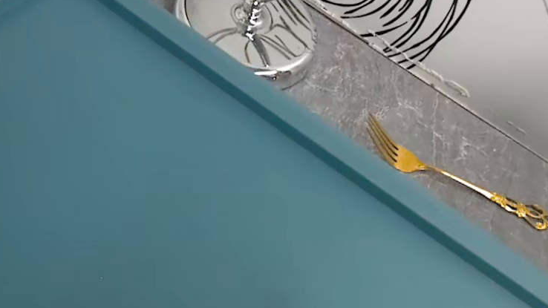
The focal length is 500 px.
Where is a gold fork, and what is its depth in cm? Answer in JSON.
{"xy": [376, 128], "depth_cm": 47.7}
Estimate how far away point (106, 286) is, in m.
0.120
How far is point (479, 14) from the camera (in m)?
0.531
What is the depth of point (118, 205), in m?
0.132
